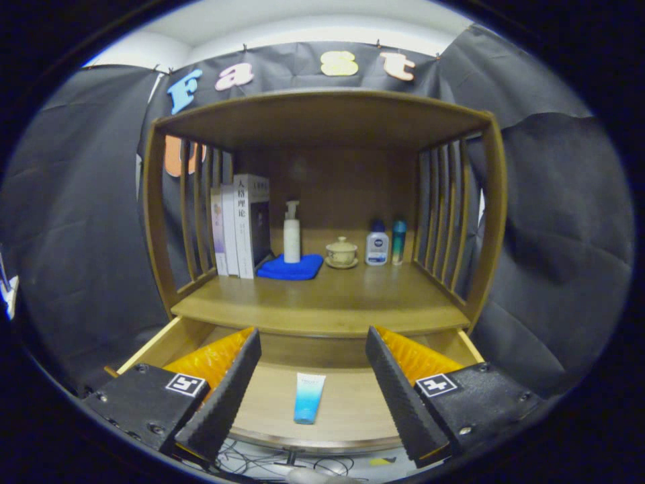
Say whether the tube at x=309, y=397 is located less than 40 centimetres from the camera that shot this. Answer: yes
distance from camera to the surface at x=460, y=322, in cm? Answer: about 27.4 centimetres
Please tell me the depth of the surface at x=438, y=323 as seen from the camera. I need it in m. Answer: about 0.283 metres
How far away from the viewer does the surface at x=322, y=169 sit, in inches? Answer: about 22.0 inches
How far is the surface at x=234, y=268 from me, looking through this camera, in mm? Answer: about 478 millimetres
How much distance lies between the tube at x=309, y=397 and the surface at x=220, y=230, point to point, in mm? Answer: about 428 millimetres
